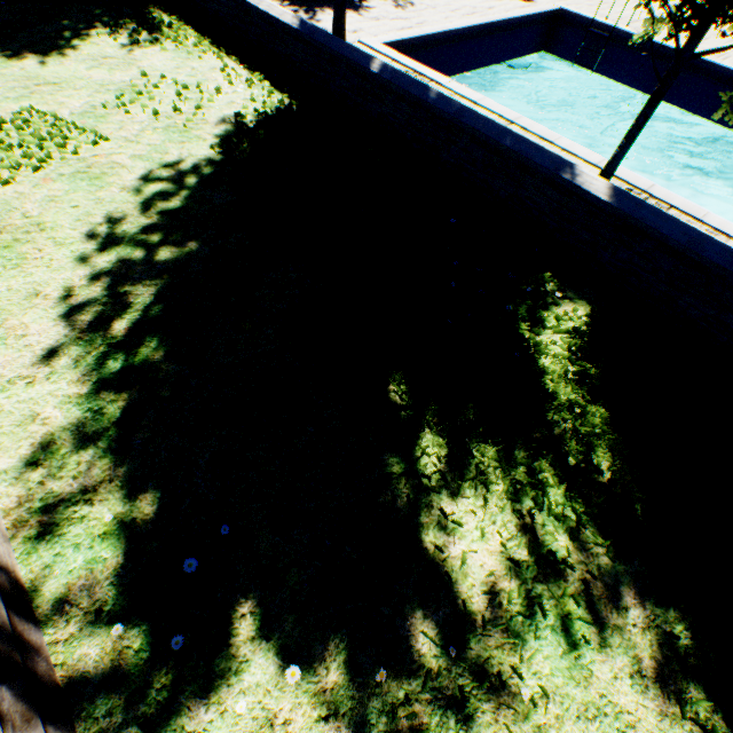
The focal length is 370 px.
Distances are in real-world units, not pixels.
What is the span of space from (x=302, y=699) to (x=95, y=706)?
1.12 metres

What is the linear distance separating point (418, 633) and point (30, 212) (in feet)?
18.5

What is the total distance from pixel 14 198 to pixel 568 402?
6.34 m

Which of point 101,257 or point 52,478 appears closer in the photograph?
point 52,478

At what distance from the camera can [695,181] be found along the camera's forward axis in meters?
10.2

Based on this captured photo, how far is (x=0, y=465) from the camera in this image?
2635mm

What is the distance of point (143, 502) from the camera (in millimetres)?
2584

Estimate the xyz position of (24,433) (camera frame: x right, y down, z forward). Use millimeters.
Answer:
(-2587, 507, 2773)

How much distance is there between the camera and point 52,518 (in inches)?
97.7

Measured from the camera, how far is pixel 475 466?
292 centimetres

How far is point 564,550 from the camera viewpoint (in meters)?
2.65

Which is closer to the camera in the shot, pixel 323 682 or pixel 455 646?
pixel 323 682

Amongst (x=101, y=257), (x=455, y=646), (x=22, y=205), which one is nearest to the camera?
(x=455, y=646)

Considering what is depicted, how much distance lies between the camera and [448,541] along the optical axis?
8.59 ft

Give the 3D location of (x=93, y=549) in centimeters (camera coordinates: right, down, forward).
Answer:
(-179, 120, 240)

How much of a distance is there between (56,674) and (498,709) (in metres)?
2.53

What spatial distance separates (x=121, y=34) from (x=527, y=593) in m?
10.9

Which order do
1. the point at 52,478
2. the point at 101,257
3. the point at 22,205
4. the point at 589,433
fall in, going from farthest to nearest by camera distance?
the point at 22,205 > the point at 101,257 > the point at 589,433 > the point at 52,478

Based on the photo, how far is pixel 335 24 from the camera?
6.60 metres

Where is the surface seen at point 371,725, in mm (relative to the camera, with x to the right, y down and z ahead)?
(29, 2015, 2057)

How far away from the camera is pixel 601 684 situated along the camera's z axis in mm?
2248

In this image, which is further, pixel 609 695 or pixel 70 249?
pixel 70 249

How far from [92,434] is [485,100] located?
8.00 meters
